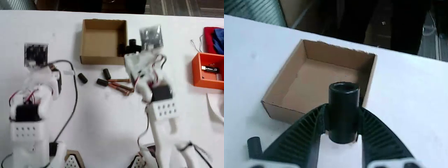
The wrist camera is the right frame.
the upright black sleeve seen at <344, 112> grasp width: 2.3 cm
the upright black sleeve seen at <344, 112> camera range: 13.2 cm
